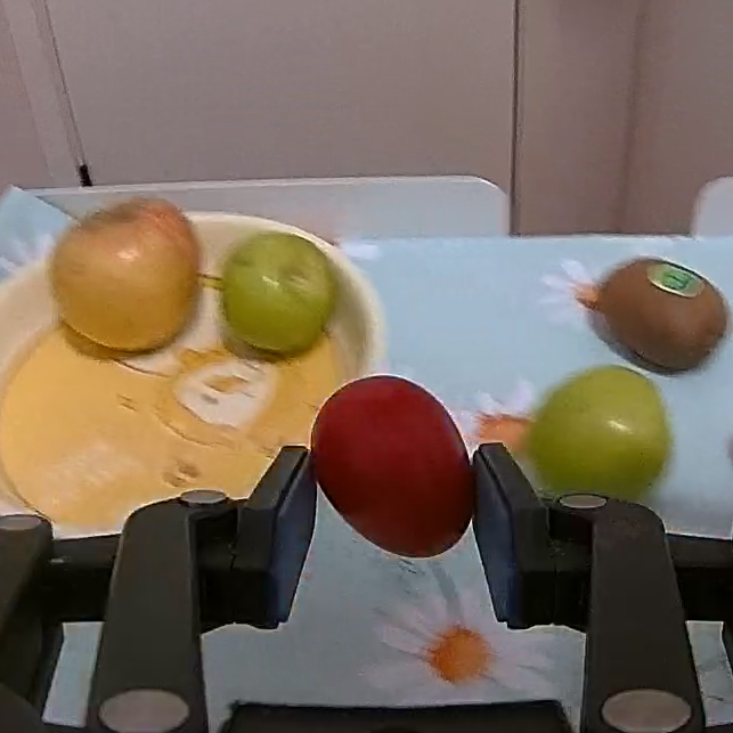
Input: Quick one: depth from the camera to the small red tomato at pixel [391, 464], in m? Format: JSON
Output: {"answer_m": 0.141}
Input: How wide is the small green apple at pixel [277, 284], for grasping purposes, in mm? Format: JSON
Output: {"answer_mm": 51}
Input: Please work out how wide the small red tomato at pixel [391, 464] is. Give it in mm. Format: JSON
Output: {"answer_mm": 25}
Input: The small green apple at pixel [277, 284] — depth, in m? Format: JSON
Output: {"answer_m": 0.362}
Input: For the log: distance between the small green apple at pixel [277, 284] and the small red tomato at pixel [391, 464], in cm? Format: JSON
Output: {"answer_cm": 22.8}
